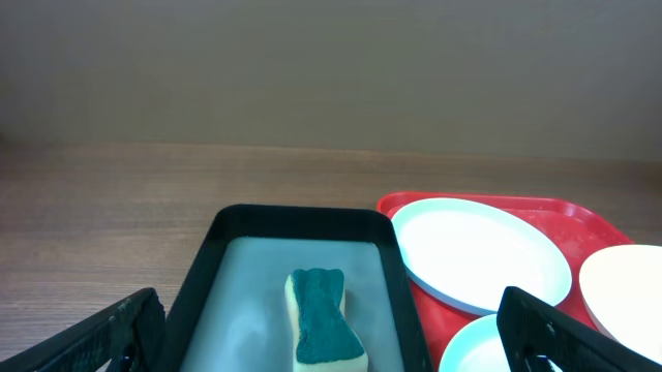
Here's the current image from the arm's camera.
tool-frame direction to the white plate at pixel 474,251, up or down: down
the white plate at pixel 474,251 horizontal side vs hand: right
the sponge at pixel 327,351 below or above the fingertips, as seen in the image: below
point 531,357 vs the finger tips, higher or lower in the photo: lower
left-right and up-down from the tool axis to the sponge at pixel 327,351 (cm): 0.3 to the left / 13.6 down
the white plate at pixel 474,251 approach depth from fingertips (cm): 24.2
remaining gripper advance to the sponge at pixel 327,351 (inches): 3.6
